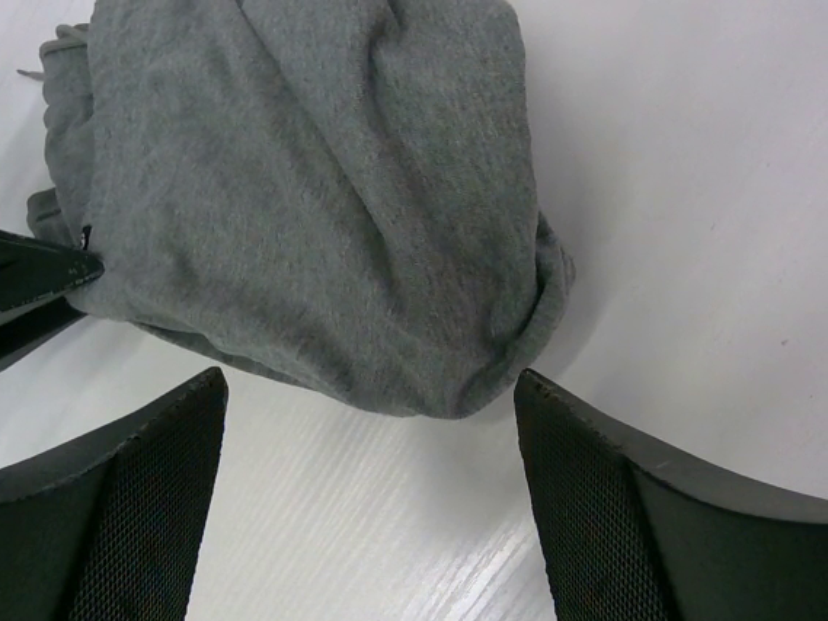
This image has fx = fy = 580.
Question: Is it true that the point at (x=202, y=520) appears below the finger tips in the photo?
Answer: yes

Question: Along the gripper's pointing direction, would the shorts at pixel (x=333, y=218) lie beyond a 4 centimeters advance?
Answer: yes

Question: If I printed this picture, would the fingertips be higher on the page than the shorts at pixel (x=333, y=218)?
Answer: no

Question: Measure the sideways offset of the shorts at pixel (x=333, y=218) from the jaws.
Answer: 14 millimeters to the left

